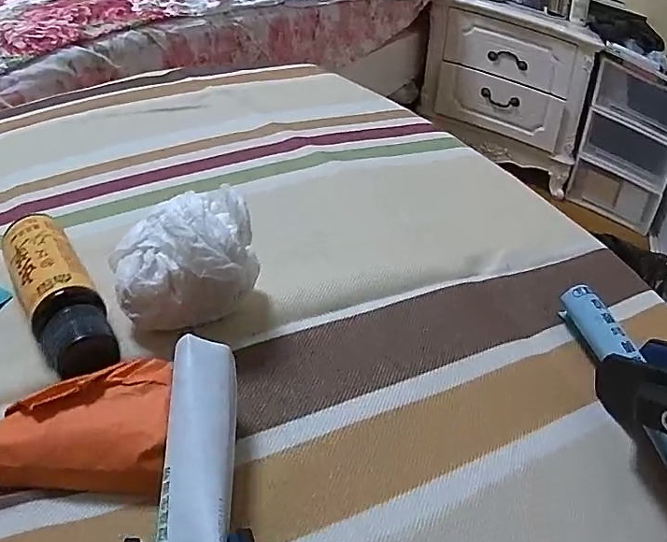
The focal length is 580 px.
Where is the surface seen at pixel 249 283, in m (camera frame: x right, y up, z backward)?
(-0.024, -0.004, -0.166)

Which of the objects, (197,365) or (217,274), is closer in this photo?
(197,365)

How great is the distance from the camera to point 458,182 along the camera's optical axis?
0.897 ft

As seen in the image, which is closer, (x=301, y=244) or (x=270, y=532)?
(x=270, y=532)

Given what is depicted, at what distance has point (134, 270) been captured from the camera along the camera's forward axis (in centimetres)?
15.8

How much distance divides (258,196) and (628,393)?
0.160 m

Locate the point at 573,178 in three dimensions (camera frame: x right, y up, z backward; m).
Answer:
(0.806, 0.340, -1.792)

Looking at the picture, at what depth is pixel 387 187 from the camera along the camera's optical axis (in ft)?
0.849

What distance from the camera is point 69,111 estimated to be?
0.314m

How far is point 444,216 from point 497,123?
166.7cm

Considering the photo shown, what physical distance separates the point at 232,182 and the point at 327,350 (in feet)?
0.354

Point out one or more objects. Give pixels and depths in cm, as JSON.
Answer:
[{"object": "striped sheet", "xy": [365, 460], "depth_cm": 14.0}, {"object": "crumpled white tissue ball", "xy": [188, 273], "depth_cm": 15.3}, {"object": "orange wrapper", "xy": [76, 441], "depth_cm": 12.0}, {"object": "white paper packet", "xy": [199, 460], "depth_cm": 11.4}]

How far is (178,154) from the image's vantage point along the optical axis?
0.881ft

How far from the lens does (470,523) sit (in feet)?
0.425

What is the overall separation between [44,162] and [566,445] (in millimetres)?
258

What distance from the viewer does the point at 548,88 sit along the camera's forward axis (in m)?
1.647

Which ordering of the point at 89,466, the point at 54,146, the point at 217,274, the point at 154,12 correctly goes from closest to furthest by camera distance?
the point at 89,466
the point at 217,274
the point at 54,146
the point at 154,12

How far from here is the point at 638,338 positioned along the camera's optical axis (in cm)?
20.2
